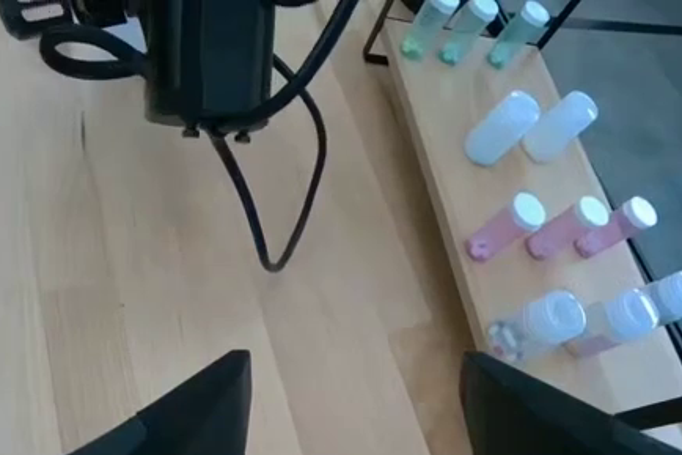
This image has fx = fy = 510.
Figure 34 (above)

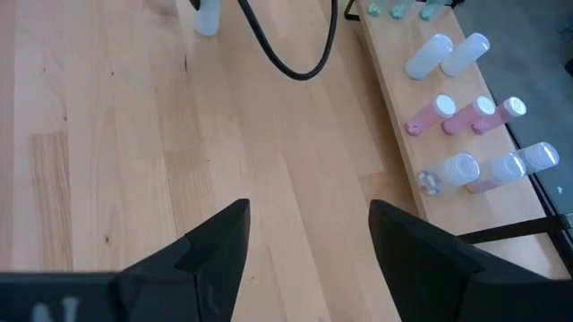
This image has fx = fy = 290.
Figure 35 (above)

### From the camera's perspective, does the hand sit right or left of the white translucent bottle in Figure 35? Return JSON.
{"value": "left"}

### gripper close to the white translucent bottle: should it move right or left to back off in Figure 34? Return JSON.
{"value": "left"}

